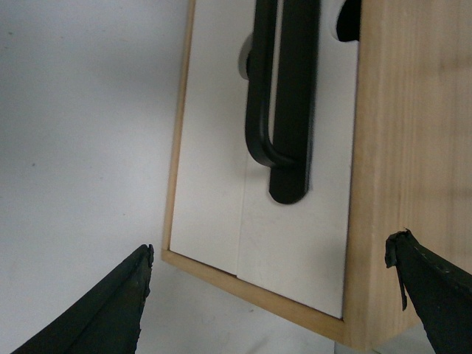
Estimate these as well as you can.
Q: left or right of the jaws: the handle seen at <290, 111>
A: Right.
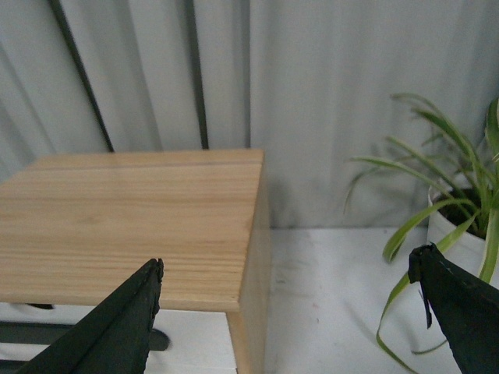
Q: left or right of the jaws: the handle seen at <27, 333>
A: Left.
